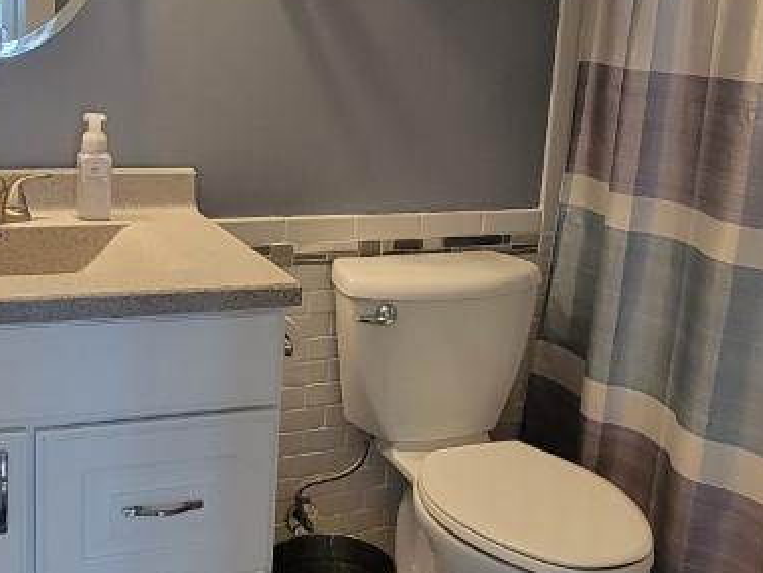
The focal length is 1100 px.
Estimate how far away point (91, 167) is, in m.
1.818
